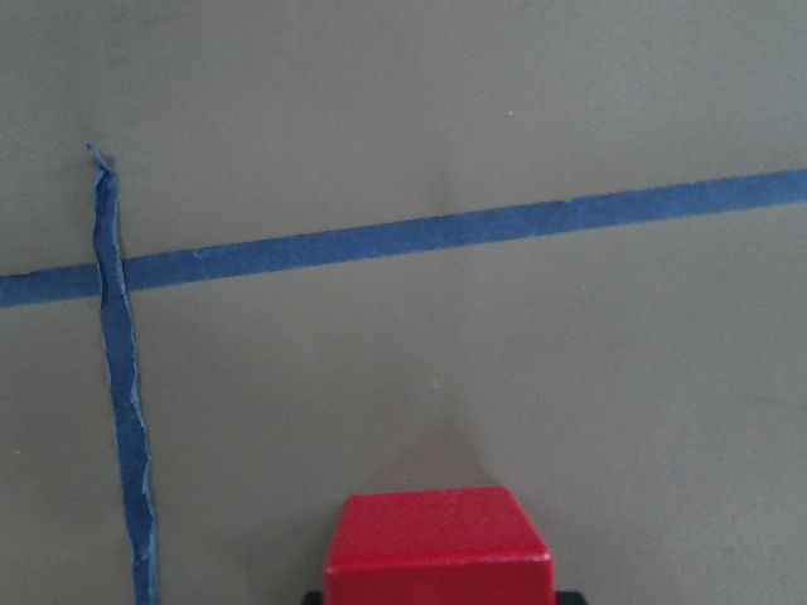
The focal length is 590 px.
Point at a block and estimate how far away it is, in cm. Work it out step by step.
Pixel: (441, 547)
Endpoints: (330, 546), (545, 546)
Apparent size = 545 - 330 = 215 px
Physical size ≈ 4.9 cm
Distance = focal length * physical size / apparent size = 590 * 4.9 / 215 = 13.4 cm
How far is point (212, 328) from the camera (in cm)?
17.8
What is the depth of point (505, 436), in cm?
17.8
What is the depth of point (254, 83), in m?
0.179
